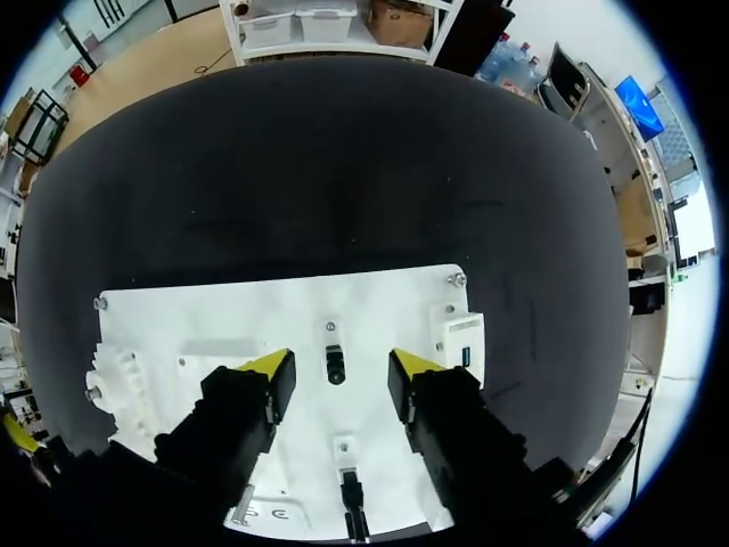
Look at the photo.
Say the depth of the white socket block @ [464, 337]. (Unit: millimeters) Digits only. 124
In this picture, how far from the camera is the point at [391, 173]? (Unit: millimeters) Digits only. 160
Quick one: the point at [396, 92] nearer the lens than the point at [183, 349]? Answer yes or no. No
When you look at this photo, can you tell me which of the two, the point at [361, 411] or the point at [401, 66], is positioned farther away from the camera that took it? point at [401, 66]
So how far away from us is the point at [352, 213] in this picture? (Unit: millimeters) Digits only. 153
